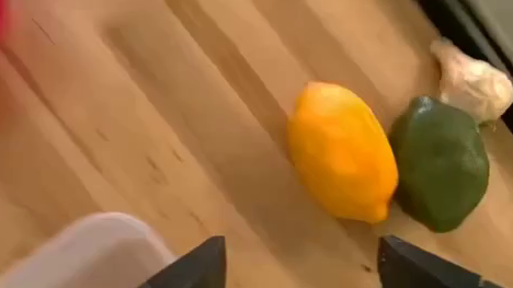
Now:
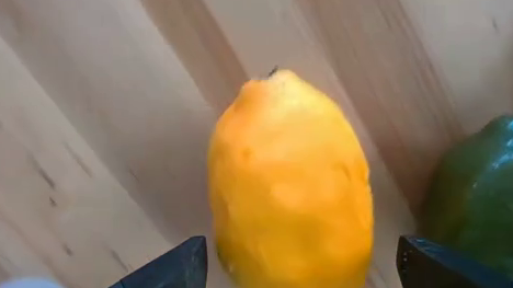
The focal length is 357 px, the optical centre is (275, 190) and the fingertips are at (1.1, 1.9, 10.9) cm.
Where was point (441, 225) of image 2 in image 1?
[399, 155]
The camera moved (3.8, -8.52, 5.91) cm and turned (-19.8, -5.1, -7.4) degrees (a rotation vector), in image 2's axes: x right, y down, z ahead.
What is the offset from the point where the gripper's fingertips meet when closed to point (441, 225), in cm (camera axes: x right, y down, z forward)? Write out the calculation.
Match in image 1: (399, 155)
Lens distortion: small
Corrected for the turn = (399, 155) rotated by (19.8, 5.1, 7.4) degrees = (463, 38)
Disparity in y = 38 - 225 = -187 px
Pixels from centre = 38 - 190 = -152 px
Depth = (focal length × move down - pixels from centre × move ahead) / disparity = (357 × (-8.52) - (-152) × 5.91) / (-187) = (-3041.64 - (-898.32)) / (-187) = -2143.32 / (-187) = 11.5 cm
Right of the camera = (x - centre x) × depth / focal length = (441 - 275) × 11.5 / 357 = 5.3 cm
Down from the camera = (y - centre y) × depth / focal length = (225 - 190) × 11.5 / 357 = 1.1 cm
Offset = (right, down, depth) - fingertips = (5.3, 1.1, 11.5) - (1.1, 1.9, 10.9) = (4.2, -0.8, 0.6) cm
If I closed now, would that point be between the fingertips? maybe
